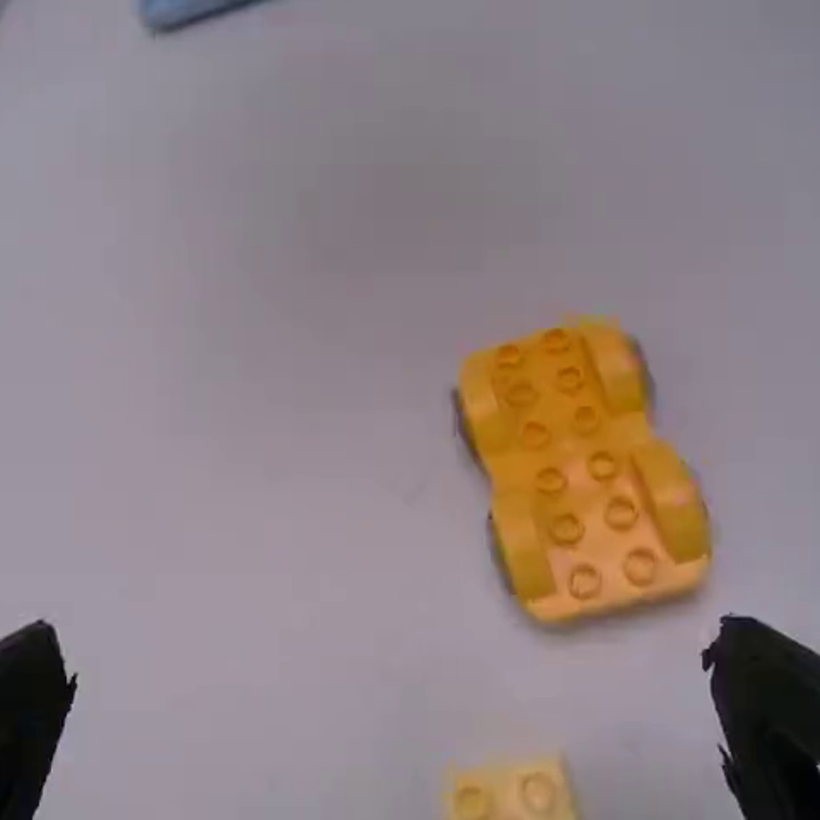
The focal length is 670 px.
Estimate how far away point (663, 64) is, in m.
0.31
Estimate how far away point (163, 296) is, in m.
0.33
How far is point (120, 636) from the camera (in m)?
0.25
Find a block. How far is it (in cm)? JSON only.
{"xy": [511, 795], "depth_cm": 16.9}
